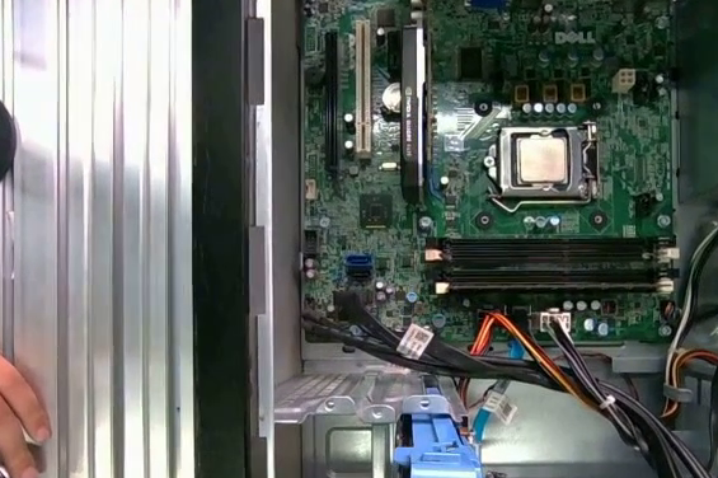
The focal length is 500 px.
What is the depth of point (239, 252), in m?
0.17
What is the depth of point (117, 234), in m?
0.35
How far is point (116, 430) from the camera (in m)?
0.35
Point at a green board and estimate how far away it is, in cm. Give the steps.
Location: (589, 38)
Edge pixels: (305, 171), (671, 171)
Size in pixels = 671 - 305 = 366 px
Actual size ≈ 24.2 cm
Depth = focal length * actual size / size in pixels = 500 * 24.2 / 366 = 33.1 cm
